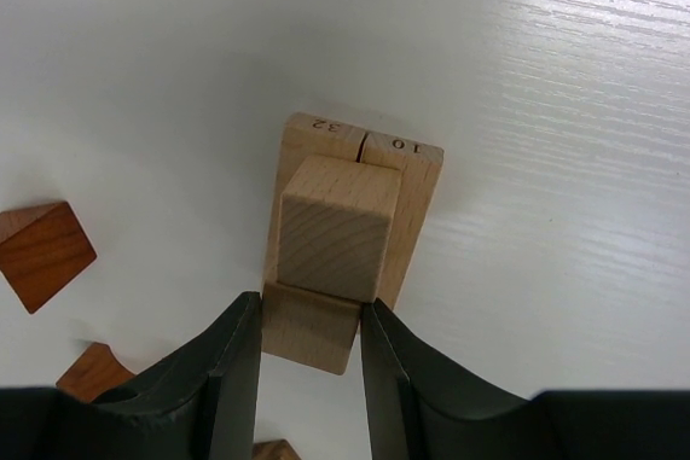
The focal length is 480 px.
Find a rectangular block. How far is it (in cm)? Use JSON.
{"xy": [337, 209], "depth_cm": 12.4}
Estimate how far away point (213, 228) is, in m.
0.191
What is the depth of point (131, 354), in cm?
24.6
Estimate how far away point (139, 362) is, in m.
0.247
